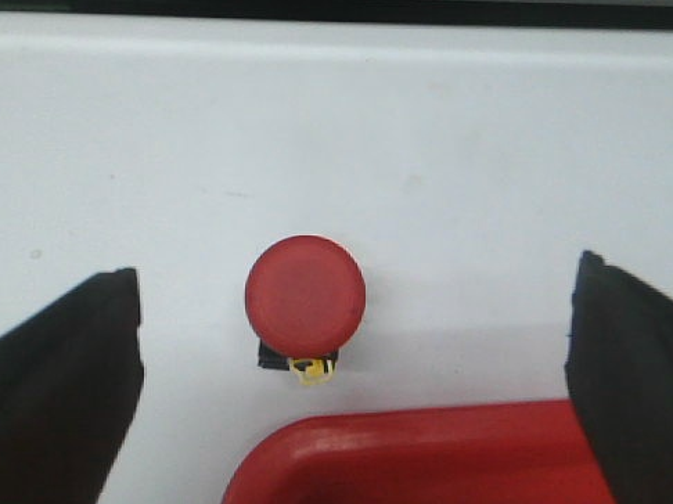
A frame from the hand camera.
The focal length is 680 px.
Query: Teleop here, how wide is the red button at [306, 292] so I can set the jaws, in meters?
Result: Roughly 0.038m.
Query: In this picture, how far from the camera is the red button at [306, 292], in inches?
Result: Roughly 8.4in.
